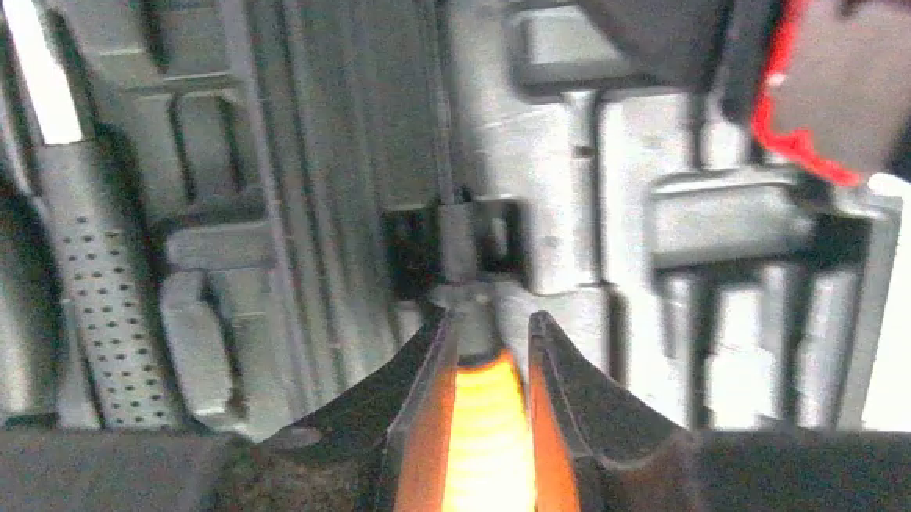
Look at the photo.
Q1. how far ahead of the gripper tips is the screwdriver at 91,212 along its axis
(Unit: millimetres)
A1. Approx. 14 mm.

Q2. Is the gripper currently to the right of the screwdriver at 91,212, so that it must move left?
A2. Yes.

